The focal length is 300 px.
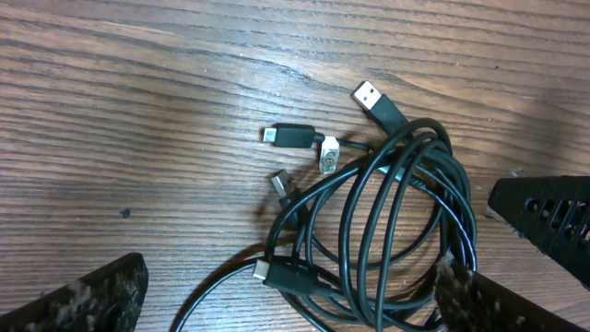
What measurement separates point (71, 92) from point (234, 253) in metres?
0.110

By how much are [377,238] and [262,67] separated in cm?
12.5

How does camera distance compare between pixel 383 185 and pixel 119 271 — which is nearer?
pixel 119 271

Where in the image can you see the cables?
(429, 138)

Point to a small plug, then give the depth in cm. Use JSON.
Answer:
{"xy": [290, 136], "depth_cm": 15.9}

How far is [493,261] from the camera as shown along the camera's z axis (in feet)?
0.740

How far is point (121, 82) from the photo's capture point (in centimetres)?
13.8

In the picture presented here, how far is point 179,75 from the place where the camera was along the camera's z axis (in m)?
0.145

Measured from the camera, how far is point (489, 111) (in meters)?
0.202

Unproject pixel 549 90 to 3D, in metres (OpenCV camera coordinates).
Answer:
(0.185, -0.055, 0.215)

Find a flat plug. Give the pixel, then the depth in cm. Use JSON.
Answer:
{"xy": [378, 100], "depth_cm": 16.9}

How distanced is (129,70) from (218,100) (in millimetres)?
42

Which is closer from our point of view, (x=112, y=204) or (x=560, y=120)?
(x=112, y=204)

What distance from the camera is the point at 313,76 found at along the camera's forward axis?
16.4 centimetres

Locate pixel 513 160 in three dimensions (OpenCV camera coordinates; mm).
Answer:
(158, -5, 215)

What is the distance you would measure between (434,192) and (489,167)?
0.185ft

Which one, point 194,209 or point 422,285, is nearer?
point 194,209

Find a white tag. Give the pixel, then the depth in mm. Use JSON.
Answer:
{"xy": [329, 154], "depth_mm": 167}

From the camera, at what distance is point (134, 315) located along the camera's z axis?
8.8 centimetres

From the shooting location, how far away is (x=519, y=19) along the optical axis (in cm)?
19.8

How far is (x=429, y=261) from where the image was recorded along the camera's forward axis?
0.207 m
